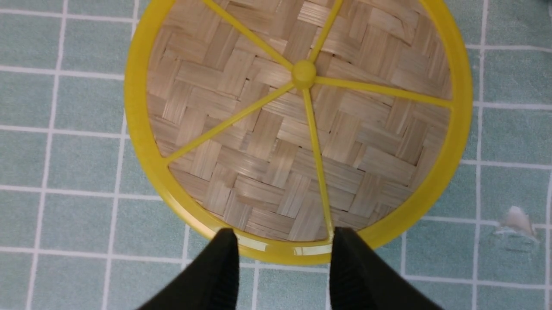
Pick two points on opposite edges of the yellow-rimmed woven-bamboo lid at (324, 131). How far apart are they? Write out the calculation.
Real size ≈ 21.7 cm
Endpoints: (130, 131), (467, 131)
Size in the image = 467 - 130 = 337 px
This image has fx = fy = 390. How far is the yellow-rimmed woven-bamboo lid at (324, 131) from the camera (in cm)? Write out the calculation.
Distance = focal length * real size / size in the image = 390 * 21.7 / 337 = 25.1 cm
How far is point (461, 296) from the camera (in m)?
0.259
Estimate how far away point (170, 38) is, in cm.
25.2
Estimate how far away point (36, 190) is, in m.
0.255
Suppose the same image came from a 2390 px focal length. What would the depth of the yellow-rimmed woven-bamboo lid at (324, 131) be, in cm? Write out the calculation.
Distance = focal length * real size / size in the image = 2390 * 21.7 / 337 = 153.9 cm
